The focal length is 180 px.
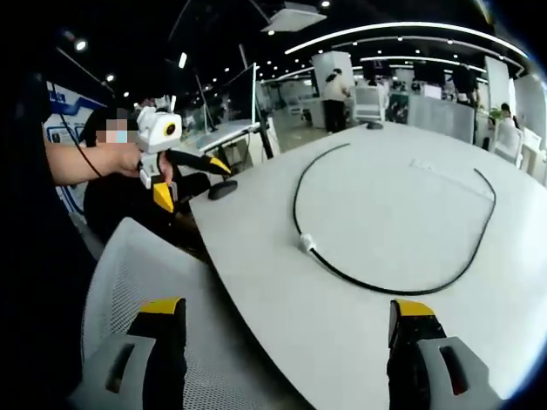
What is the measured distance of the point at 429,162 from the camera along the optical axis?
42.7 centimetres

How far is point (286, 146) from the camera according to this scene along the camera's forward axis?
3301 millimetres

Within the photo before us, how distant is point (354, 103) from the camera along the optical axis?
7.625 feet

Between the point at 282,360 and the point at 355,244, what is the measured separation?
0.207 metres

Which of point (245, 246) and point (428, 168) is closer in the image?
point (245, 246)

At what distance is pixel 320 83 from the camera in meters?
4.165

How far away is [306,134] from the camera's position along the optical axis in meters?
3.773

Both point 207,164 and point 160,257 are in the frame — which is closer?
point 160,257

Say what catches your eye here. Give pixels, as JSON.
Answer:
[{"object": "long black cable", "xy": [295, 210]}, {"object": "small white cable gland", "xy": [307, 245]}, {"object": "mesh chair", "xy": [160, 285]}]

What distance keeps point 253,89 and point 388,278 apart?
0.661 m

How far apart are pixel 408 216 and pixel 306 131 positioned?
414.2cm

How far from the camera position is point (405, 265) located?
20.8cm

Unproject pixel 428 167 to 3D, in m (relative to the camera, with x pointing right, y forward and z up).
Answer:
(0.469, 0.404, 0.121)

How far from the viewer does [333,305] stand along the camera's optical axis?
201 millimetres

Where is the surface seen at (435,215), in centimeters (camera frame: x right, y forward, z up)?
(31.8, 25.9, -1.6)

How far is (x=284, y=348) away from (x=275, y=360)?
1.9 cm

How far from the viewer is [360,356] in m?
0.133

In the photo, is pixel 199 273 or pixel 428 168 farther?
pixel 428 168
